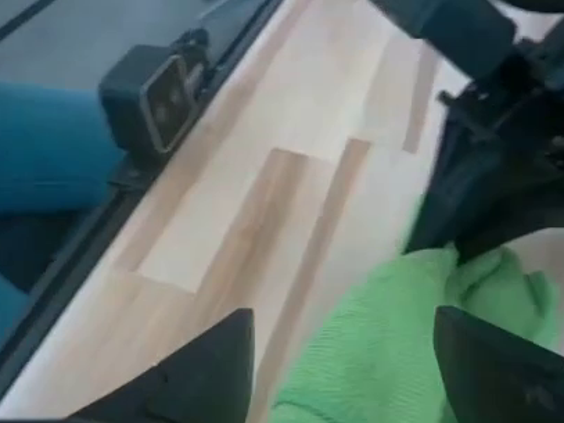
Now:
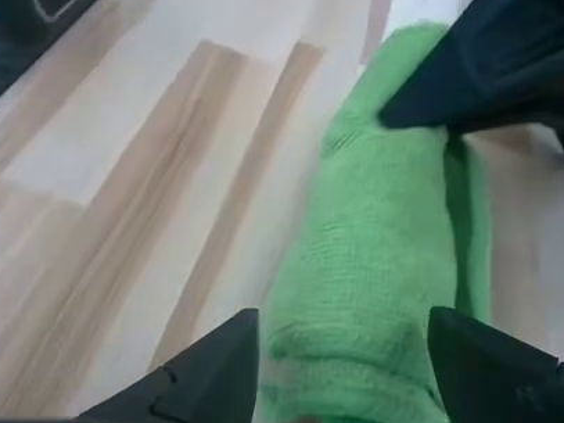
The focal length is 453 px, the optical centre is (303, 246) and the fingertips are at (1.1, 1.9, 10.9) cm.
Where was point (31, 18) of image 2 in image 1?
[152, 153]
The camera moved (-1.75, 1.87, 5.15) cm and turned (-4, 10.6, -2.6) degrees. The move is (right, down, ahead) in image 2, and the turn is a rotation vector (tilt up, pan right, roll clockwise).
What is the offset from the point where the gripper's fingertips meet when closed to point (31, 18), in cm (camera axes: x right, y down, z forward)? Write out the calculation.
In image 1: (152, 153)
Lens distortion: small
Without the rotation = (152, 153) rotated by (4, -10.6, 2.6) degrees = (53, 100)
Parallax in y = 100 − 18 = 82 px
Pixels from centre = 100 − 246 = -146 px
Depth = (focal length × move down − pixels from centre × move ahead) / parallax = (453 × 1.87 − (-146) × 5.15) / 82 = (847.11 − (-751.9)) / 82 = 1599.01 / 82 = 19.5 cm
Right of the camera ≈ -11.9 cm
Down from the camera ≈ -9.9 cm
Offset = (right, down, depth) − fingertips = (-11.9, -9.9, 19.5) − (1.1, 1.9, 10.9) = (-13.0, -11.8, 8.6) cm
Would the fingertips close on that exact spot? no
